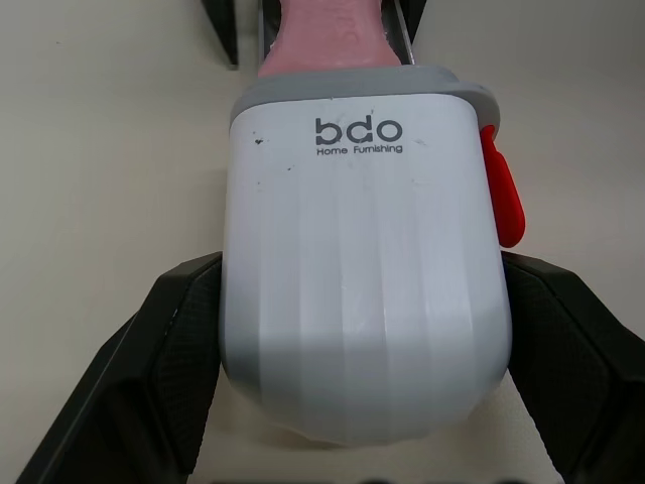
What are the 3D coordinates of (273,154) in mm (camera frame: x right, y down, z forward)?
(-11, -18, 83)

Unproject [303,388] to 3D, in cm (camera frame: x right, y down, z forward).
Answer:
(-0.4, 2.6, 6.8)

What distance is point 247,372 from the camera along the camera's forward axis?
0.07 m

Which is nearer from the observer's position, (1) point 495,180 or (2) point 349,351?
(2) point 349,351

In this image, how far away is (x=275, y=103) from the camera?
0.09 metres

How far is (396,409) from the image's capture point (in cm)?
6.8

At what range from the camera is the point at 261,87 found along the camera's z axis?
3.51 inches

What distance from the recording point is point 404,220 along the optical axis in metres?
0.07

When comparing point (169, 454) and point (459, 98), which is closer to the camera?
point (169, 454)

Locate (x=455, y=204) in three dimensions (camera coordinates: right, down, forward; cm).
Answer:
(2.6, -0.7, 7.8)

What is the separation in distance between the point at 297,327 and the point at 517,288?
0.05 meters

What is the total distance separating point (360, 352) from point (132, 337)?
0.123 ft

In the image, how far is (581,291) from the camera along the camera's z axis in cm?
6.9

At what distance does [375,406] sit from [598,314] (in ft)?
0.13

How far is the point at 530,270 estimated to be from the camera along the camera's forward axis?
0.256 ft

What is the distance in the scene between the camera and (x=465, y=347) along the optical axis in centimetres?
6.8

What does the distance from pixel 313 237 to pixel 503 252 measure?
0.05 metres

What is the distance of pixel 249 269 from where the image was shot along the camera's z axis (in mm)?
75

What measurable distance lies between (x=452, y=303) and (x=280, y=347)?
0.03 meters
